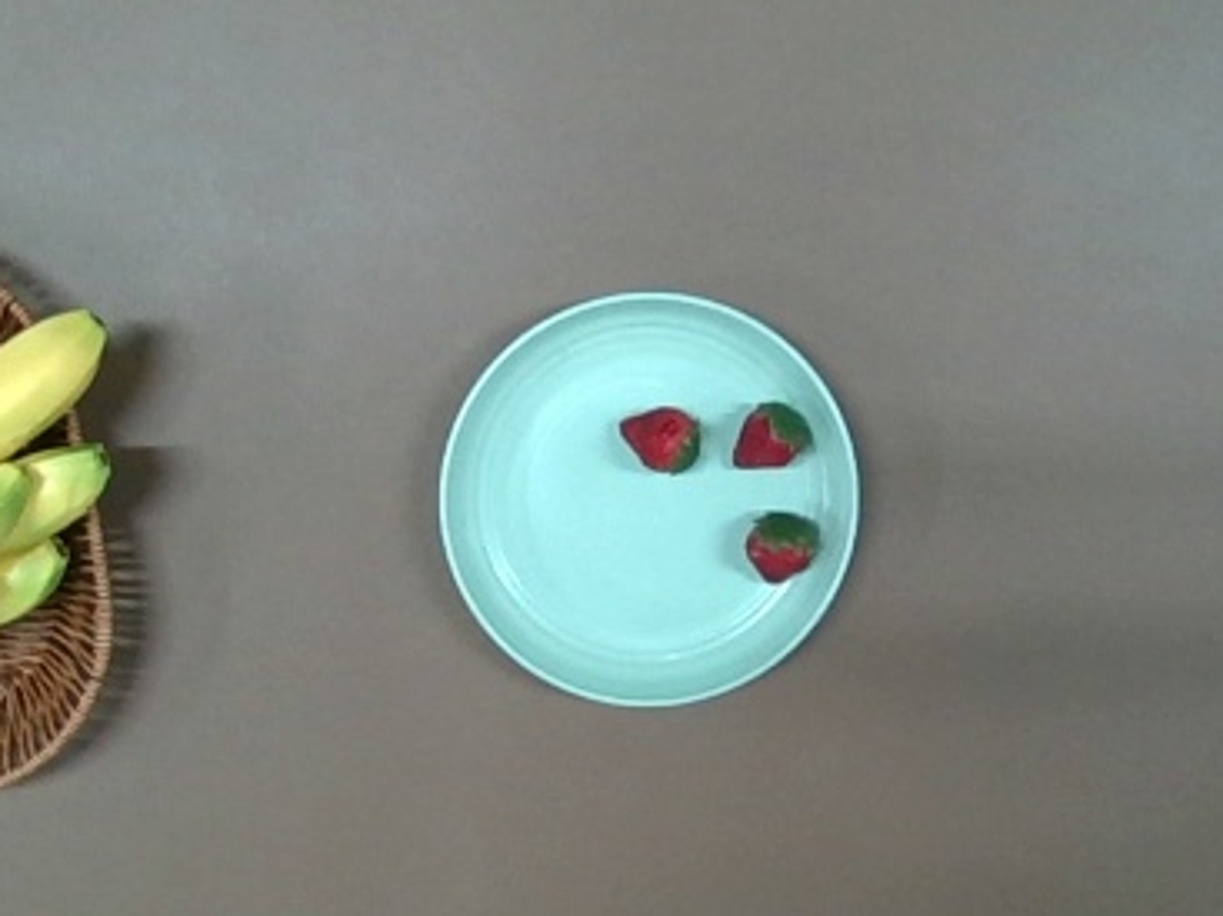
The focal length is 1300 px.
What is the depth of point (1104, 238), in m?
0.616
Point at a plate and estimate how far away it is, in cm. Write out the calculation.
Position in the image: (604, 614)
Edges: (438, 501), (861, 501)
Span in pixels = 861 - 438 = 423 px
Physical span ~ 20.2 cm
Depth = focal length * physical span / span in pixels = 1300 * 20.2 / 423 = 62.1 cm
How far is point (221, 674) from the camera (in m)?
0.659
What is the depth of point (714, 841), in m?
0.676
